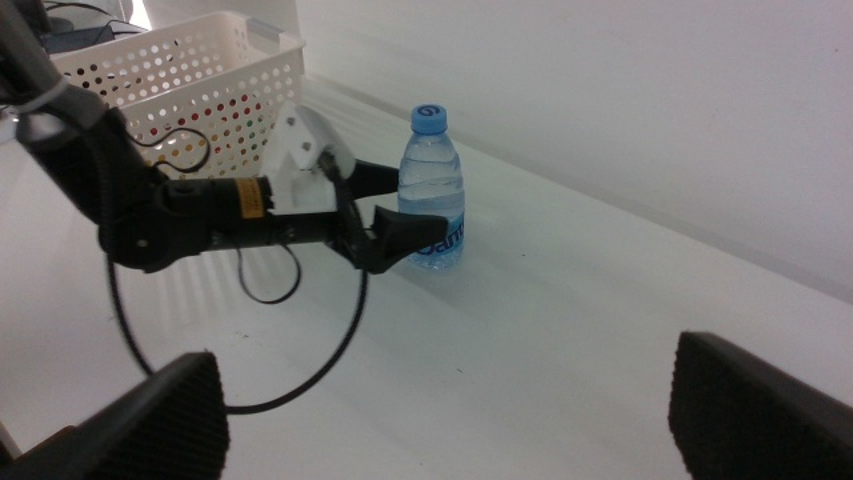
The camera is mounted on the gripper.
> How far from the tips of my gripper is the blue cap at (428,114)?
Approximately 16.9 in.
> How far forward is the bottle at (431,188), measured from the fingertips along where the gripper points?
Approximately 17.0 in.
